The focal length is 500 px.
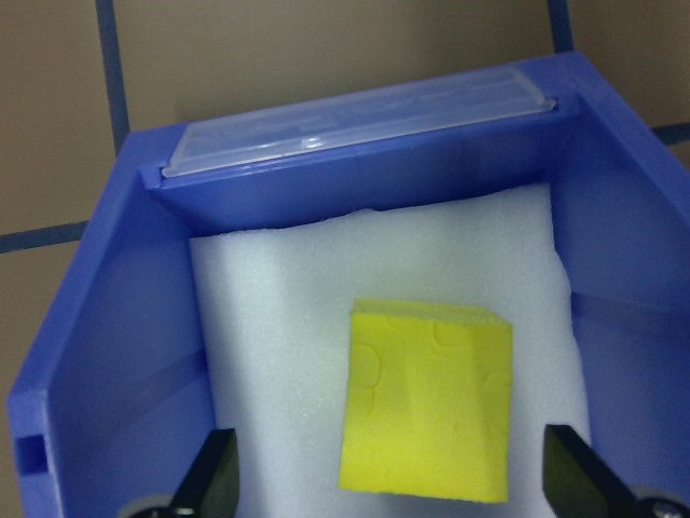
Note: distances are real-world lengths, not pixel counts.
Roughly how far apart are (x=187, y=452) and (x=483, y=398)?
0.126 m

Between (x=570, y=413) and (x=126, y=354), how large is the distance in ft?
0.631

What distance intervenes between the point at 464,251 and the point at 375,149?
69 mm

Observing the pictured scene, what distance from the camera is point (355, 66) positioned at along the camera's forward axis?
26.5 centimetres

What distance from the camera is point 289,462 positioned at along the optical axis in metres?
0.239

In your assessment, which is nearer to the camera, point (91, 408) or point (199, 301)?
point (91, 408)

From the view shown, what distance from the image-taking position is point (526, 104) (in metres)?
0.195

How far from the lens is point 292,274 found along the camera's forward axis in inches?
9.40

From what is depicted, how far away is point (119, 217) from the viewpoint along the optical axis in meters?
0.184

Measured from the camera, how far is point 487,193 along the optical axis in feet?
0.776

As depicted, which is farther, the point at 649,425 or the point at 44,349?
the point at 649,425

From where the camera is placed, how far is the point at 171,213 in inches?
8.66

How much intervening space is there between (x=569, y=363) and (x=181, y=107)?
236 millimetres

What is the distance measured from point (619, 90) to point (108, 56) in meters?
0.273

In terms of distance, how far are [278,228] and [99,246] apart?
88 mm

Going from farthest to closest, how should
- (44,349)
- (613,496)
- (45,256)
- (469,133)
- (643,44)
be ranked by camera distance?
(45,256) → (643,44) → (469,133) → (44,349) → (613,496)

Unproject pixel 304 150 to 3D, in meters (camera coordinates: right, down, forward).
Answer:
(-0.018, -0.044, 0.200)

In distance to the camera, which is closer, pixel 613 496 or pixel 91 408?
pixel 613 496

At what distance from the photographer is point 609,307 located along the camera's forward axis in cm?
19.2

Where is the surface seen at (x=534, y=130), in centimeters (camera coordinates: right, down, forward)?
(7.3, -5.1, 19.6)

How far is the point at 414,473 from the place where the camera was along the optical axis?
0.173 m

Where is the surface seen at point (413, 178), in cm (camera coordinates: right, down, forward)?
(2.8, -3.6, 21.9)

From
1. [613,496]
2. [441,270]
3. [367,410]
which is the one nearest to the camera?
[613,496]
